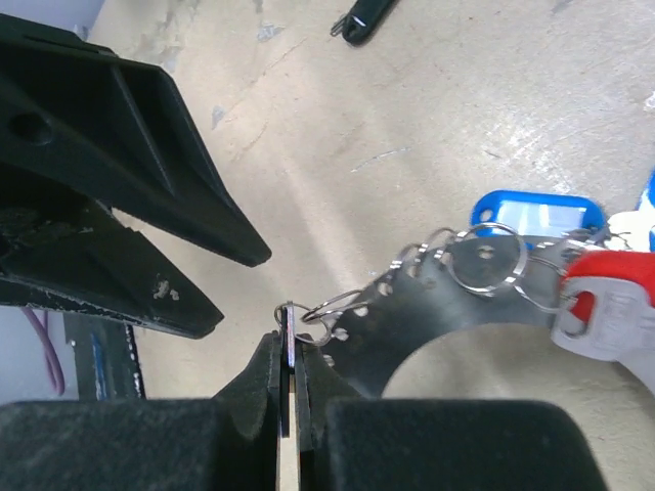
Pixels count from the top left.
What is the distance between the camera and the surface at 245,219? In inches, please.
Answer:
About 6.1 in.
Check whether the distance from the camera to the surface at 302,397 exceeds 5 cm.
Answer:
Yes.
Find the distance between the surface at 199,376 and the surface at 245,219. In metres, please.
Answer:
About 0.194 m.
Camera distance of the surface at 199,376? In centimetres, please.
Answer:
About 30.8 cm.
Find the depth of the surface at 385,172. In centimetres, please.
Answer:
About 22.7 cm.
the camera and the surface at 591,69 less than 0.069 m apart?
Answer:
No.
